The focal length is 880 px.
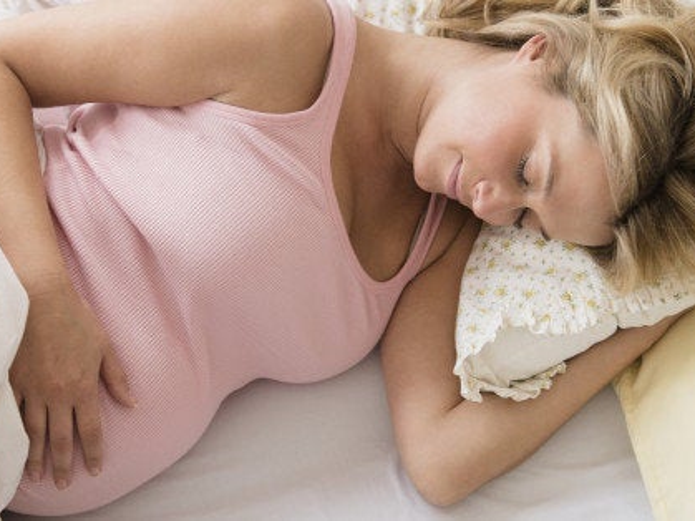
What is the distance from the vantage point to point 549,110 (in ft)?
3.43

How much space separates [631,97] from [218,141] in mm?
485

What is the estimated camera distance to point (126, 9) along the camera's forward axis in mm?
1037

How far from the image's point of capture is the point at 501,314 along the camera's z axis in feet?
3.72

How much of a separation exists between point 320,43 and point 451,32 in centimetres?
23

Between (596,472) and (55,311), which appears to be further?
(596,472)

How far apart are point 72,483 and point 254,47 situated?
569 mm

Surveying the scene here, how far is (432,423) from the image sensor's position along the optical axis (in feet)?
3.86

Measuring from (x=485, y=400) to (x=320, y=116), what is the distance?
43 centimetres

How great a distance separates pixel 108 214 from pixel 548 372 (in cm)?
60

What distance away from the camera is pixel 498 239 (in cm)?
122

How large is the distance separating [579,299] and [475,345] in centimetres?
15

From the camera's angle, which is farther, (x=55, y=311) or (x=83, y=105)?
(x=83, y=105)

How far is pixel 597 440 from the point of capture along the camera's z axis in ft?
3.99

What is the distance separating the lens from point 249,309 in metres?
1.10

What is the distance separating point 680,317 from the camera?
1.20 metres

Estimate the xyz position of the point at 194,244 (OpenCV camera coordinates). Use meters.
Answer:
(-0.18, -0.02, 1.04)

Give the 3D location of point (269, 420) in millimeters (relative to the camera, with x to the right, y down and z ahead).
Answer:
(-109, 223, 1221)

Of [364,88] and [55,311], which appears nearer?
[55,311]

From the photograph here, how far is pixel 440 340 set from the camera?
4.02 ft

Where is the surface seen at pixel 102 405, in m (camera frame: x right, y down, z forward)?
(-0.30, 0.18, 1.05)
